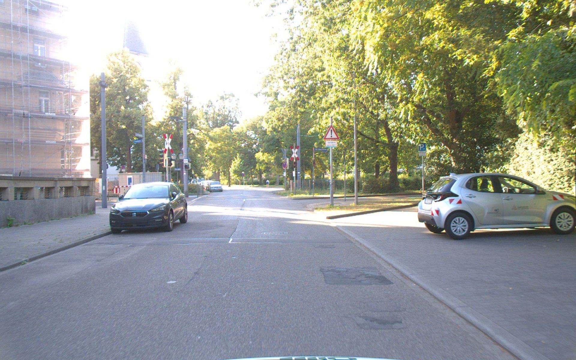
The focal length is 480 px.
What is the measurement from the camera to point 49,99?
37792 mm

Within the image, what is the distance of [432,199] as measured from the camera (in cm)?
1201

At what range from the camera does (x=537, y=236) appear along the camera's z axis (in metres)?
11.3

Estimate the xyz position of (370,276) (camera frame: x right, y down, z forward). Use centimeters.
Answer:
(124, 151, 768)

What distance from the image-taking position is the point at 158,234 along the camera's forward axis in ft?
46.0

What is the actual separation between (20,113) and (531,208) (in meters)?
35.0

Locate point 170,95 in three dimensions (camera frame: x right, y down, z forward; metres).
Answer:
(-14.80, -9.38, 58.69)

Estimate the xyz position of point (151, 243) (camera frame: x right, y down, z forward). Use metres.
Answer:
(-3.50, 1.56, 12.03)

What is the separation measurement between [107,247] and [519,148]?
46.0 feet

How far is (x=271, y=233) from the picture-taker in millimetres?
13871

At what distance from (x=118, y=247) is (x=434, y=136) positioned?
19.1 m

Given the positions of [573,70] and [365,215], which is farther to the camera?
[365,215]

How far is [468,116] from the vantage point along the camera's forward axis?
83.7ft

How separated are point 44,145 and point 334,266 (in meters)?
34.4

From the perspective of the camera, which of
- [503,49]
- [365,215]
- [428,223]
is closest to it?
[503,49]

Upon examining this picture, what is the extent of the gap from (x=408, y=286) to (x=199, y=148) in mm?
59180

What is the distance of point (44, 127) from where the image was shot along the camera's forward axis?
3709 centimetres

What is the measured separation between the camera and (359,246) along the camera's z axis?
11136mm

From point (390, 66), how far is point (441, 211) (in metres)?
7.90

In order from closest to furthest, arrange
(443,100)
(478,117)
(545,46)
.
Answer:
1. (545,46)
2. (443,100)
3. (478,117)

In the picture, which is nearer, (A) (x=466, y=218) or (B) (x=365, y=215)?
(A) (x=466, y=218)

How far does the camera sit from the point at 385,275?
792cm
